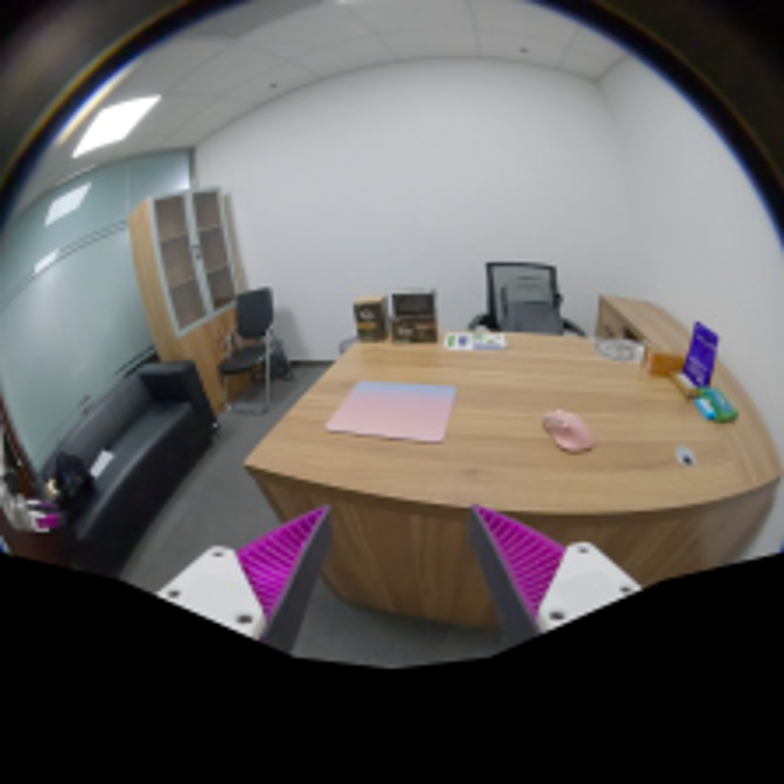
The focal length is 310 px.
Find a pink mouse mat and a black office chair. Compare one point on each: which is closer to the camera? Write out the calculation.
Pink mouse mat: pixel (393, 414), depth: about 67.7 cm
Black office chair: pixel (523, 299), depth: about 146.0 cm
Comparison: 67.7 < 146.0
Closer: pink mouse mat
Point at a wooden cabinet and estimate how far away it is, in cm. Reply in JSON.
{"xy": [194, 264], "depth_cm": 182.4}
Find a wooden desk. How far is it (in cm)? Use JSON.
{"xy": [456, 460], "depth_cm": 53.3}
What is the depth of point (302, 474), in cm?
54.3
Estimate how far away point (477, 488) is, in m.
0.47
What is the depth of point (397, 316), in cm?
98.1
